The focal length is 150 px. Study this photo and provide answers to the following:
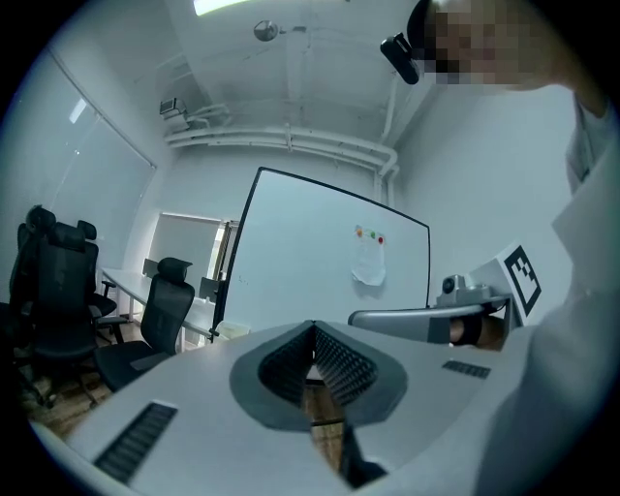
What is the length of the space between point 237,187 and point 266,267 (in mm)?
1667

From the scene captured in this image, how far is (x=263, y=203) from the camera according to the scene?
630 mm

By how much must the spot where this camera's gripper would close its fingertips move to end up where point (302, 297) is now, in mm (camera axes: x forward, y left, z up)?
(499, 42, -161)

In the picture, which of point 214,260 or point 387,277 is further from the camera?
point 214,260

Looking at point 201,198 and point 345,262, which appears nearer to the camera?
point 345,262

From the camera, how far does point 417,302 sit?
0.769 metres

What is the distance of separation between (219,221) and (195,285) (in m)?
0.889

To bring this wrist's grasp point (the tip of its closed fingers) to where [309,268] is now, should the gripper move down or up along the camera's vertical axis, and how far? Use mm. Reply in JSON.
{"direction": "down", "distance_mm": 38}

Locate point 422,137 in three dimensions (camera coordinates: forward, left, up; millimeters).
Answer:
(1363, -1477, 1466)

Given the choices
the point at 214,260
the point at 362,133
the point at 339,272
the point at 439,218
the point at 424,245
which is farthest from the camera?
the point at 362,133

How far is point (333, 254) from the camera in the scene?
67.6 cm

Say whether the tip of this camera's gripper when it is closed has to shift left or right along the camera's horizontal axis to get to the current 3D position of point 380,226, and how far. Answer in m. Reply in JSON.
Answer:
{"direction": "right", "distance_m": 0.384}

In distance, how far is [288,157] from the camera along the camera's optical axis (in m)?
1.831

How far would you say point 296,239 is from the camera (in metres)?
0.643

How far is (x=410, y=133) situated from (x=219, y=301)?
2.908 meters

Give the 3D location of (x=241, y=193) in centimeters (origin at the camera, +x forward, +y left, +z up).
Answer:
(175.1, 90.3, 72.2)

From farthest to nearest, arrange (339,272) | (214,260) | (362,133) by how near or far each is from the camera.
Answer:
(362,133), (214,260), (339,272)

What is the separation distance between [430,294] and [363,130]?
7.703ft

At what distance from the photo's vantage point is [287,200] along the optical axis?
662 mm

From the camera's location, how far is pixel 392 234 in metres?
0.791

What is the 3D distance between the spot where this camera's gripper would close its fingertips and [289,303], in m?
0.525

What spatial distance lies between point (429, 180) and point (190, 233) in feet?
10.092

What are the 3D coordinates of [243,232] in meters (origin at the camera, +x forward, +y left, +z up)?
(0.591, 0.286, 0.069)

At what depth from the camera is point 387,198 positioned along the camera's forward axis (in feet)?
5.685

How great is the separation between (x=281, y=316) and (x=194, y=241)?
184.2 centimetres

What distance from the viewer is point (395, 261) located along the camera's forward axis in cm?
76.6

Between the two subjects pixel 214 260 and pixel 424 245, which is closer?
pixel 424 245
